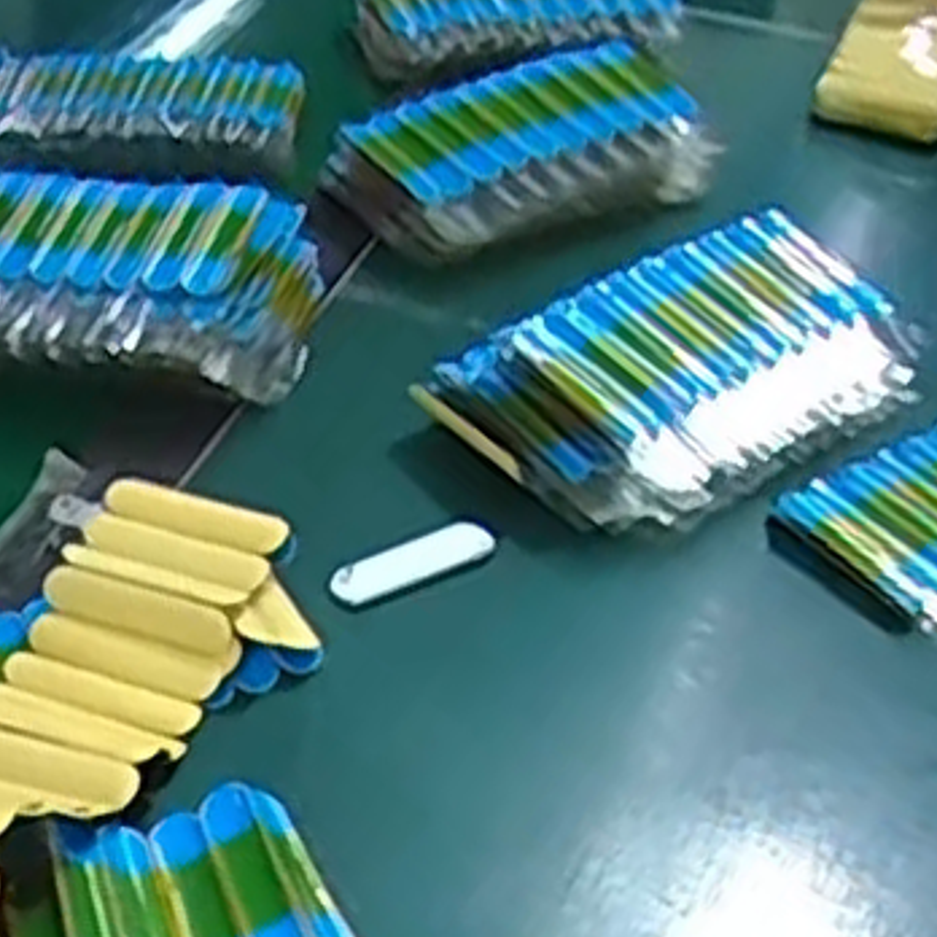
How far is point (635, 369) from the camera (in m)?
0.584
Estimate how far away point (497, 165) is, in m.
0.698
